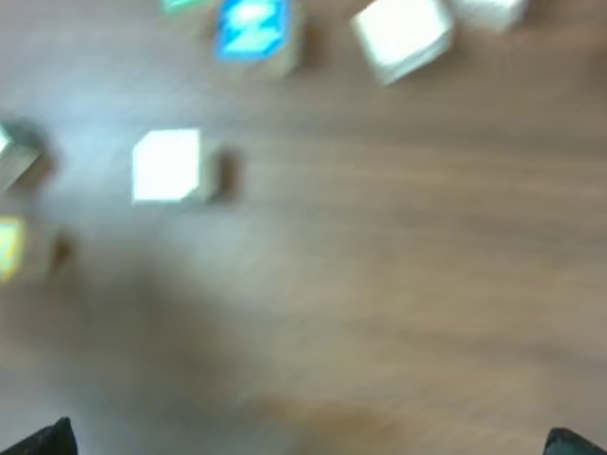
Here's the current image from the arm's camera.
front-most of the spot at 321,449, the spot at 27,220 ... The spot at 321,449.
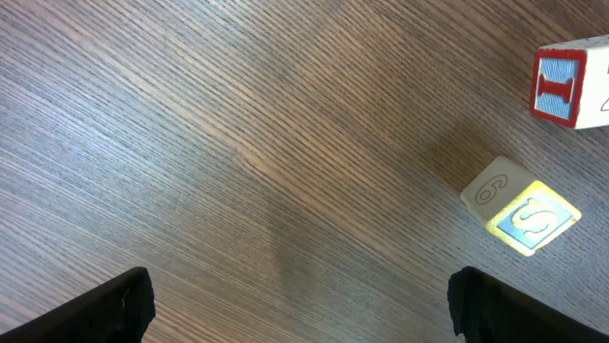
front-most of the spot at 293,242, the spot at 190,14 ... The spot at 190,14.
